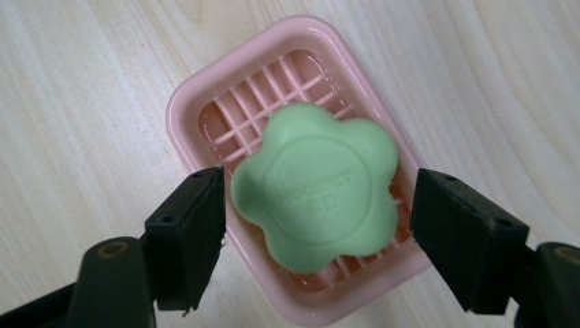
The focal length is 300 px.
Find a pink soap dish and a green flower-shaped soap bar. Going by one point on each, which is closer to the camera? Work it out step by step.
Pink soap dish: pixel (294, 64), depth ≈ 14.5 cm
Green flower-shaped soap bar: pixel (311, 183), depth ≈ 10.5 cm
Comparison: 10.5 < 14.5
Closer to the camera: green flower-shaped soap bar
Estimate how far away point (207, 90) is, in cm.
12.8
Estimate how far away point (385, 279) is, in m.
0.13
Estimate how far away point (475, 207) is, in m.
0.07
